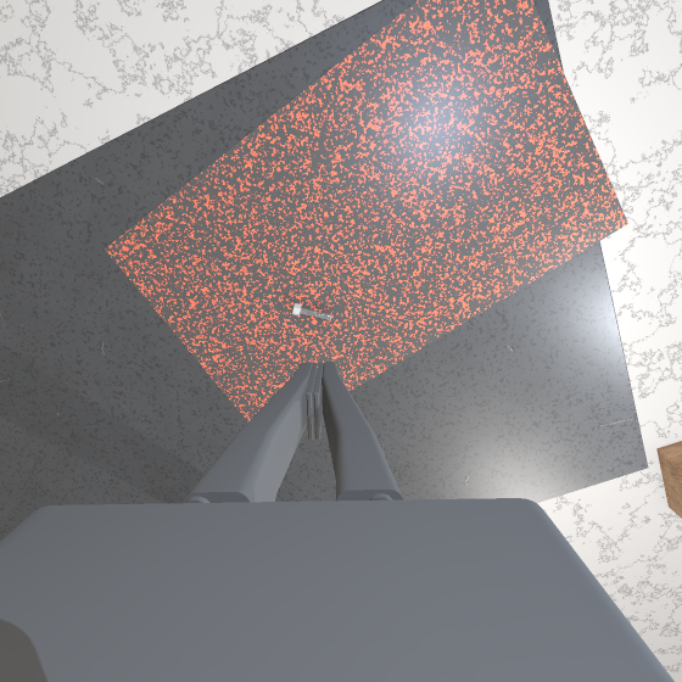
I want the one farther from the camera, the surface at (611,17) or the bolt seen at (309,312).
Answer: The surface at (611,17)
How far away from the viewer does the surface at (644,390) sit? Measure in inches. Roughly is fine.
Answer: 59 in
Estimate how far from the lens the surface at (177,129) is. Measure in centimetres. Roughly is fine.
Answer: 40 cm
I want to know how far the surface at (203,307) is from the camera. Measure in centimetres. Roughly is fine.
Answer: 46 cm
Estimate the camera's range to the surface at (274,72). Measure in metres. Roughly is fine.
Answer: 0.39 m
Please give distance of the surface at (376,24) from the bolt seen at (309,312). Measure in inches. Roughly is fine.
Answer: 12 in
